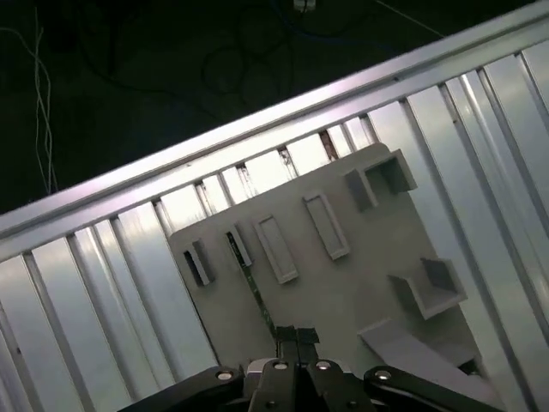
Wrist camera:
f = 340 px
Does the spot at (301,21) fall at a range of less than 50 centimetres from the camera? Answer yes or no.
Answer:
no
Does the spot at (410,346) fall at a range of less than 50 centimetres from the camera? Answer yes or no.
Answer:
yes
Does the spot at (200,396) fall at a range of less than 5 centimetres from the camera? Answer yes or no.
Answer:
no
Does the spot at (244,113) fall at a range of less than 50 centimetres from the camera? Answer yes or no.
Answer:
no
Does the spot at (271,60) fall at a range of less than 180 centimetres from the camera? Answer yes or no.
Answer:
yes
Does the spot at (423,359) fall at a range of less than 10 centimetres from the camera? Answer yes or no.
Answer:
no
